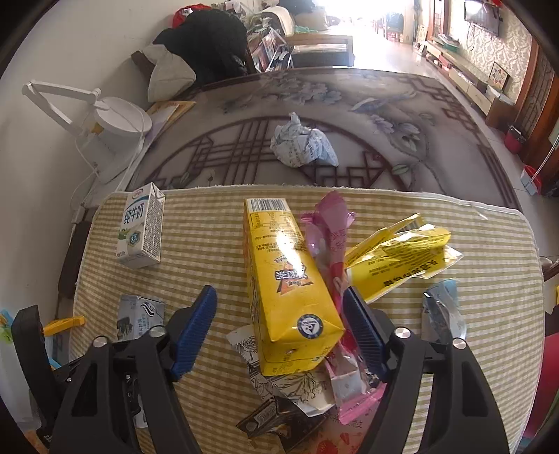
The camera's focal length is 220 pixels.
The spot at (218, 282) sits 0.219 m from the camera.
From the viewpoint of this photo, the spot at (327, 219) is 0.137 m away.
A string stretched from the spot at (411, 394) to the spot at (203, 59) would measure 0.799 m.
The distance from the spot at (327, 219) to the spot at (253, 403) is 0.180 m.
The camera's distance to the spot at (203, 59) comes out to 0.479 m.
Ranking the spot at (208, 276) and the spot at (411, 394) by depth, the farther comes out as the spot at (208, 276).
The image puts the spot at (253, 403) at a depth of 0.158 m.
